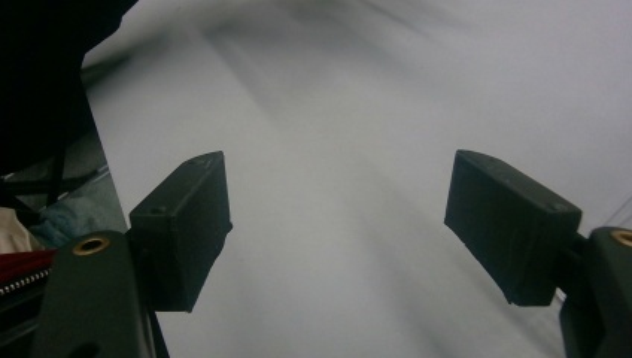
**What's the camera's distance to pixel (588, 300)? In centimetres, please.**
6.4

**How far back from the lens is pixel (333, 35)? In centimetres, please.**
27.2

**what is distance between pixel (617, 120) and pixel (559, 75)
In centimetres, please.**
4.1

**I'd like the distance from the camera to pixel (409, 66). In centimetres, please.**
23.0

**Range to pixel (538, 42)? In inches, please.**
8.2

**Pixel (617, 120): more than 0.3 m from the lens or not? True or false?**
false

